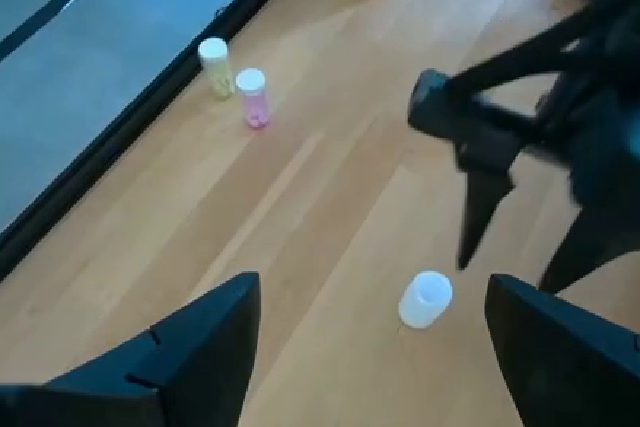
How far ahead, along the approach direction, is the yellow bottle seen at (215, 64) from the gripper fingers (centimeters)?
About 38.5 cm along the axis.
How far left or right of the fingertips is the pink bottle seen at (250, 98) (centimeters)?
Roughly 8.8 cm left for the pink bottle seen at (250, 98).
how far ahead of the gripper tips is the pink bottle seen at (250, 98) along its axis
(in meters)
Roughly 0.358 m.
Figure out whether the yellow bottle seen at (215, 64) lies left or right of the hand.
Left, judging by the image.
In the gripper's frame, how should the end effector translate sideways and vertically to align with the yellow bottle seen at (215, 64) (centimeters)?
To center the yellow bottle seen at (215, 64) on the tool axis, the gripper moves 12.5 cm left and 4.0 cm up.
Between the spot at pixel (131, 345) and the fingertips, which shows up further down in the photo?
The spot at pixel (131, 345) is further down in the photo.
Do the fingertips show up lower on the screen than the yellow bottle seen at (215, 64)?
Yes.
